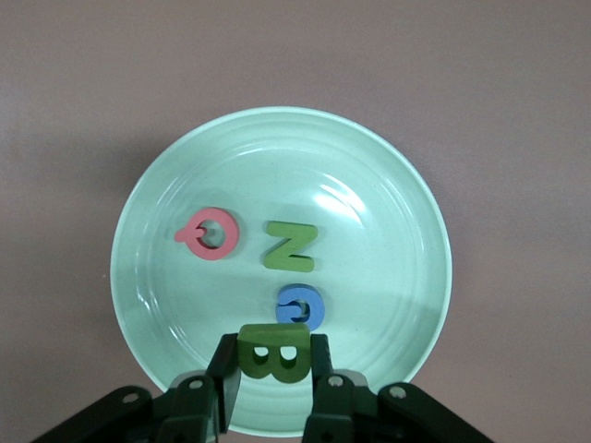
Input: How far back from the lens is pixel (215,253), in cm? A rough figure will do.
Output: approximately 22 cm
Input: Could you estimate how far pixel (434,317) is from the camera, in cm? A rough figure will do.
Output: approximately 21 cm
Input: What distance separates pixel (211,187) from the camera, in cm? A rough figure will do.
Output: approximately 21 cm
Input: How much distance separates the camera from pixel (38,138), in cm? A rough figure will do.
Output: approximately 22 cm
